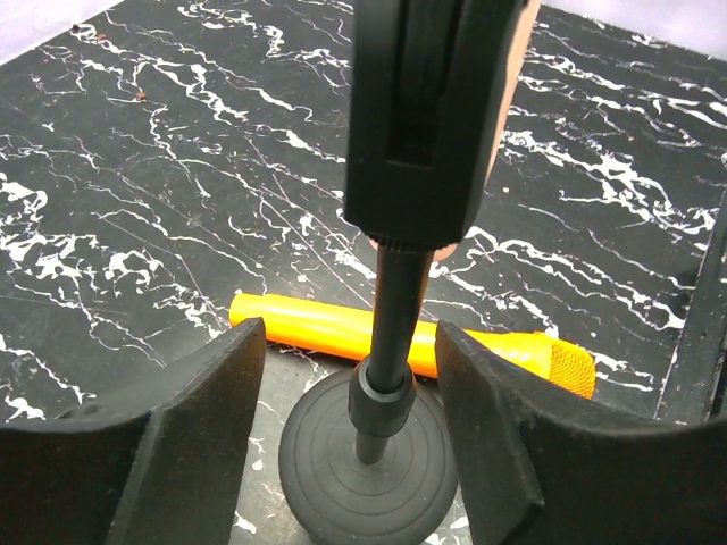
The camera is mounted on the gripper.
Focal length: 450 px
Find the distance between pixel (83, 226) and pixel (237, 276). Measure in centimetres.
=> 14.5 cm.
Estimate the camera's range to pixel (237, 276). Measure in centimetres.
=> 34.3 cm.
Which of these two is further from the camera: pixel (417, 401), pixel (83, 226)?
=> Pixel (83, 226).
Give me the range from the camera to pixel (318, 179). Measure in centimetres.
=> 39.8 cm.
Which is closer to the camera if you compare pixel (169, 200) and pixel (291, 319)?
=> Pixel (291, 319).
Please verify whether the lens is less than 20 cm from pixel (688, 98).
=> No.
what's the real distance pixel (291, 319) to pixel (688, 98)
Measure in centimetres.
=> 48.5 cm.
